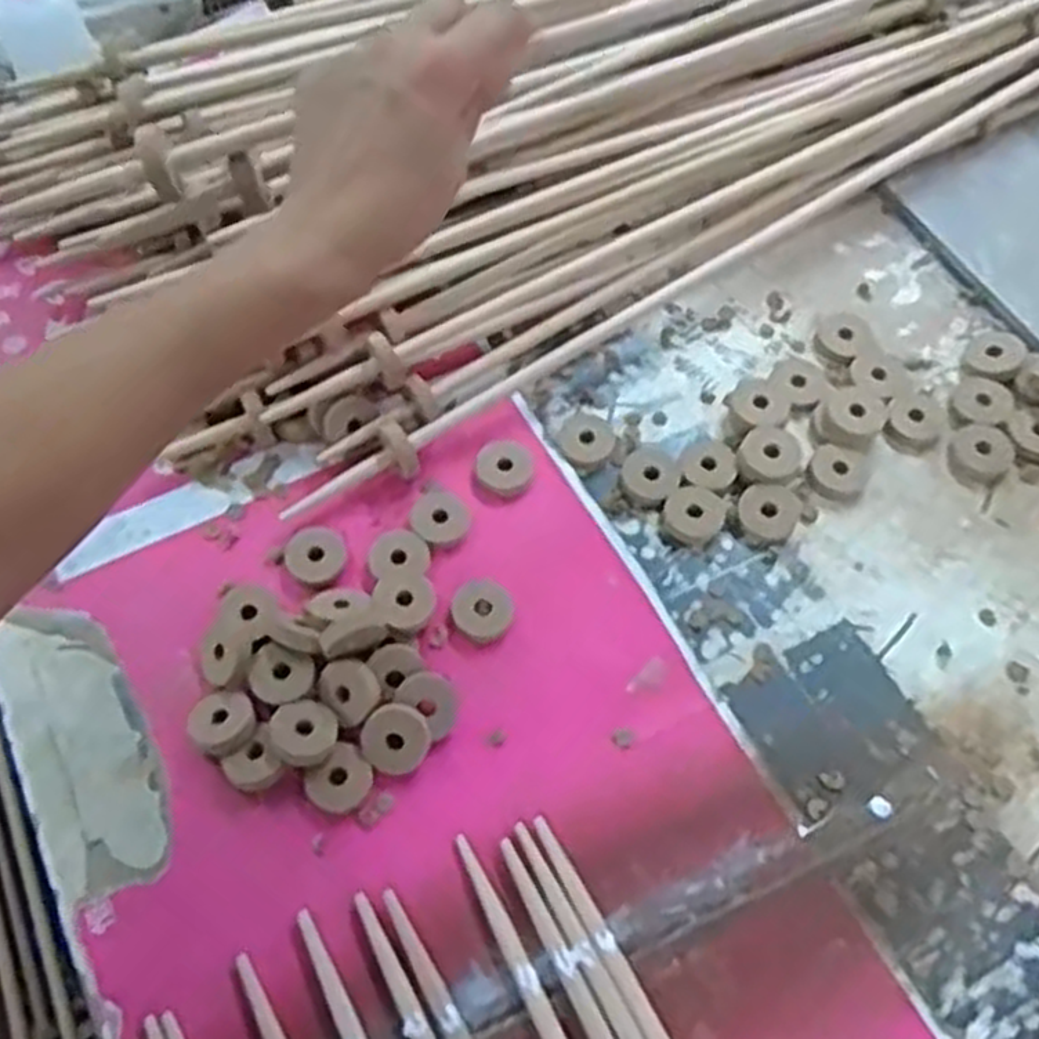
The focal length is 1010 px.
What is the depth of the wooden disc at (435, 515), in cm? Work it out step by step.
Edge pixels: (418, 498), (463, 538)
True size ≈ 3.6 cm
Apparent size = √((463 − 418)² + (538 − 498)²) = 60 px
Distance = focal length × true size / apparent size = 1010 × 3.6 / 60 = 60.6 cm
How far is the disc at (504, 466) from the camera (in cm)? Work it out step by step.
Edge pixels: (473, 470), (534, 470)
True size ≈ 3.7 cm
Apparent size = 534 − 473 = 61 px
Distance = focal length × true size / apparent size = 1010 × 3.7 / 61 = 61.3 cm
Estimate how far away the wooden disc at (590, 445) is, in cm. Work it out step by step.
Edge pixels: (557, 441), (618, 441)
True size ≈ 3.8 cm
Apparent size = 618 − 557 = 61 px
Distance = focal length × true size / apparent size = 1010 × 3.8 / 61 = 62.9 cm
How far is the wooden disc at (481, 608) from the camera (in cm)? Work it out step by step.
Edge pixels: (480, 578), (480, 645)
True size ≈ 3.8 cm
Apparent size = 645 − 578 = 67 px
Distance = focal length × true size / apparent size = 1010 × 3.8 / 67 = 57.3 cm
